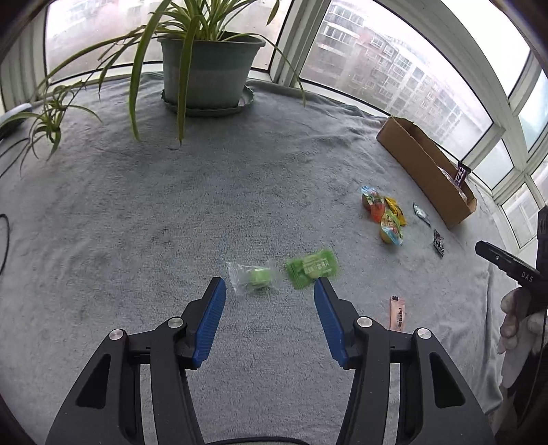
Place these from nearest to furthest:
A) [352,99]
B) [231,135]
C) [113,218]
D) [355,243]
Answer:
[113,218], [355,243], [231,135], [352,99]

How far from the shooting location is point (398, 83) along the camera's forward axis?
0.39 metres

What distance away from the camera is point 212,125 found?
249 millimetres

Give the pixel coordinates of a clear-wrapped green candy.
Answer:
[257, 276]

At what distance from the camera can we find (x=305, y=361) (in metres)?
0.13

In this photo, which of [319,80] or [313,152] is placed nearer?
[313,152]

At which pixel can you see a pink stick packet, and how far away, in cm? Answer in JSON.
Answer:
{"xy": [397, 313], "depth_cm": 17.2}

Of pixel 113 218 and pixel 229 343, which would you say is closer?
pixel 229 343

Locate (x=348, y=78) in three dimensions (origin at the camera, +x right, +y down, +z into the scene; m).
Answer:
(0.194, -0.366, 0.396)

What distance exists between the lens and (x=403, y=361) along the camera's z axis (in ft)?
0.20

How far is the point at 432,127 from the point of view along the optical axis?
0.50 metres

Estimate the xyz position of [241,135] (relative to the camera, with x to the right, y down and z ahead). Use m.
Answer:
(-0.036, -0.118, 0.251)

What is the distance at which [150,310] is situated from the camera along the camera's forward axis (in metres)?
0.12

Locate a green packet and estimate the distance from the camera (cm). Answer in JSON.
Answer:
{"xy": [312, 267], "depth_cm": 17.4}

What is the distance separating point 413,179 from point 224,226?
1.223ft

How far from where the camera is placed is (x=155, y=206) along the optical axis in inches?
6.59

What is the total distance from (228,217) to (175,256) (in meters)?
0.06

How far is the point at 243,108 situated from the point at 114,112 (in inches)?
8.24

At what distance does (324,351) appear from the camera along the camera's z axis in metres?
0.14

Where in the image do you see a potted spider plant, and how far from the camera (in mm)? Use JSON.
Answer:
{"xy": [209, 68], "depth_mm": 193}

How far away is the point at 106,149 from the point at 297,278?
25.9cm
